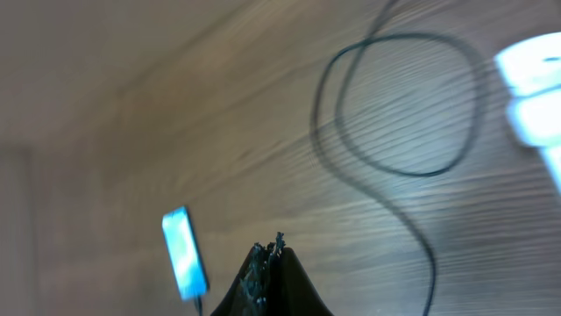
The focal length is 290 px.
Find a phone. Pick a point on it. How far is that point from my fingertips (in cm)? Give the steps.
Where the fingertips would meet: at (277, 261), depth ≈ 9.5 cm
Phone: at (189, 276), depth ≈ 52.9 cm
Ahead = object depth - fingertip depth = 52.9 - 9.5 = 43.4 cm
Right of the fingertips ≈ -16.5 cm
Down from the fingertips ≈ 18.9 cm
Distance = √(ahead² + right² + down²) = √(43.4² + (-16.5)² + 18.9²) = 50.1 cm
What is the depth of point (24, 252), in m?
0.882
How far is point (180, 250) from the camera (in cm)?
54.4
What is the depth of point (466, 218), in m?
0.326
